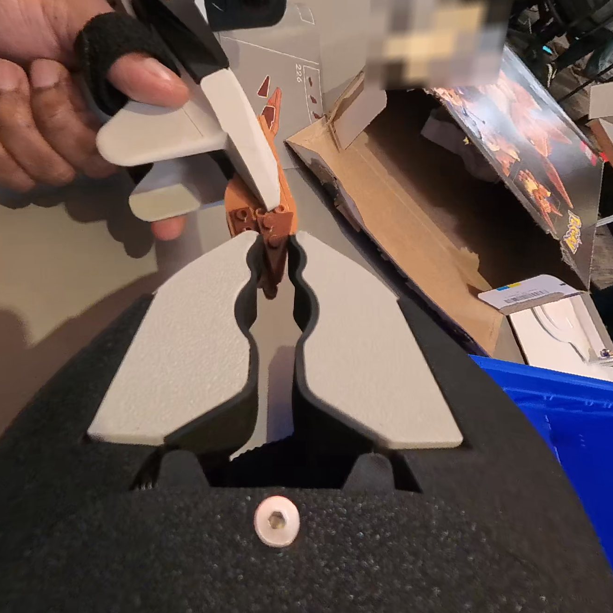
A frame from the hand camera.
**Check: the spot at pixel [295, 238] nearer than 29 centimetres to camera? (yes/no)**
Yes.

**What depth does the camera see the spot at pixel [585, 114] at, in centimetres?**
About 369.8 centimetres.

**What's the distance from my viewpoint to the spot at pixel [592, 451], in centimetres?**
About 34.9 centimetres.

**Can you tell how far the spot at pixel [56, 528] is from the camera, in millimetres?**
About 54 millimetres.

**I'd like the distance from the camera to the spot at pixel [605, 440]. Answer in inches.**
About 13.5 inches.

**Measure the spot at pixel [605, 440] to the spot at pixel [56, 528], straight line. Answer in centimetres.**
About 40.5 centimetres.

